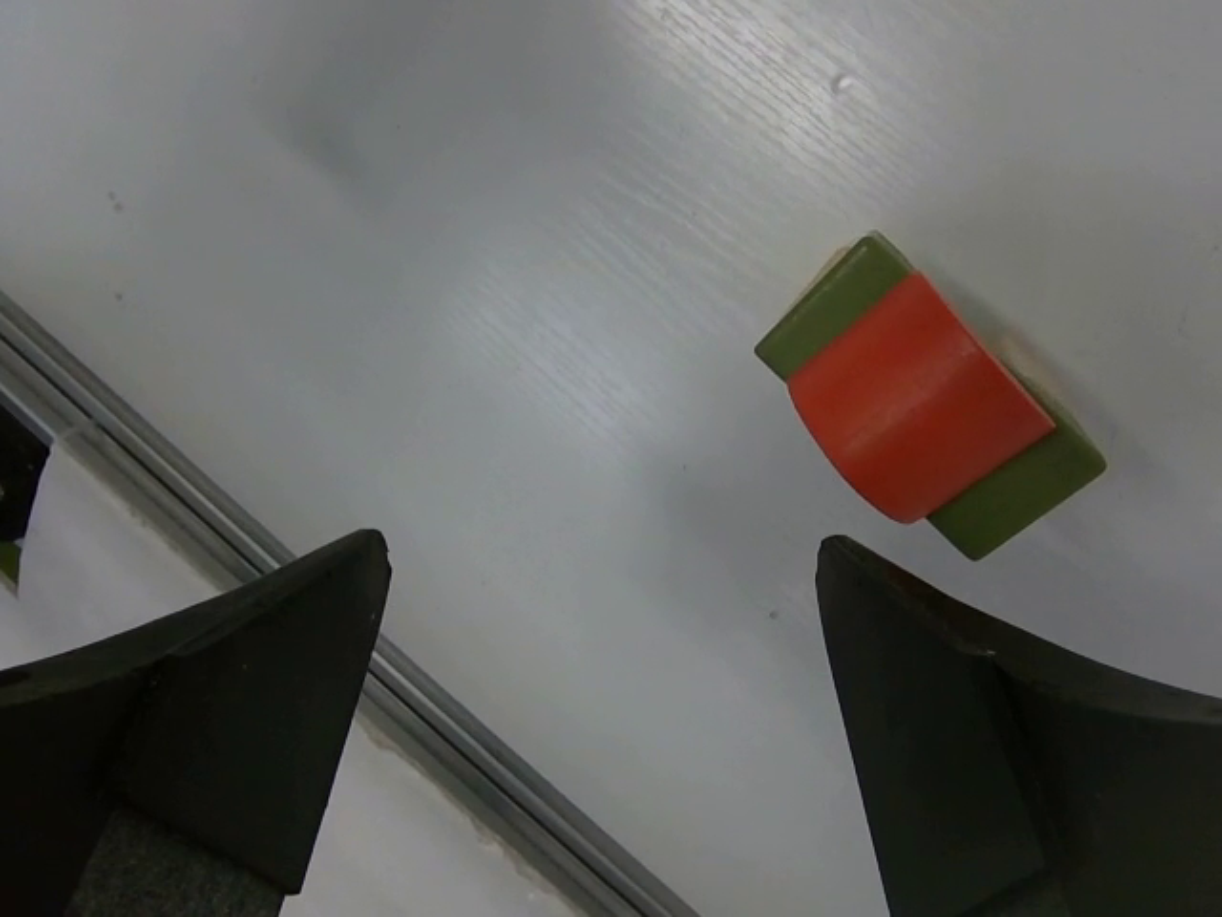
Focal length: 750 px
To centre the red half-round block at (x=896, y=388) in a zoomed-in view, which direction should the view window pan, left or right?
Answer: right
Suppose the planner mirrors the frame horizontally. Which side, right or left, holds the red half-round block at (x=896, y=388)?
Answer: left
